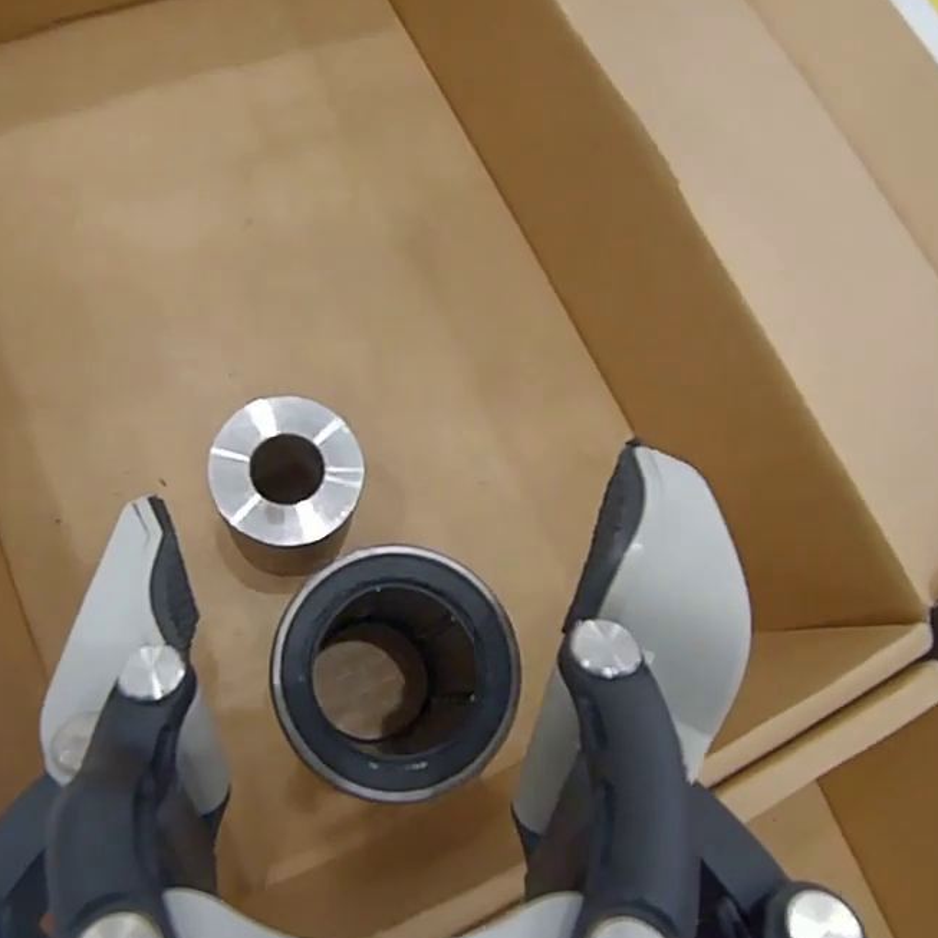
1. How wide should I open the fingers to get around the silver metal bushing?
Something like 4 cm.
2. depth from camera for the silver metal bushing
I'd say 17 cm.
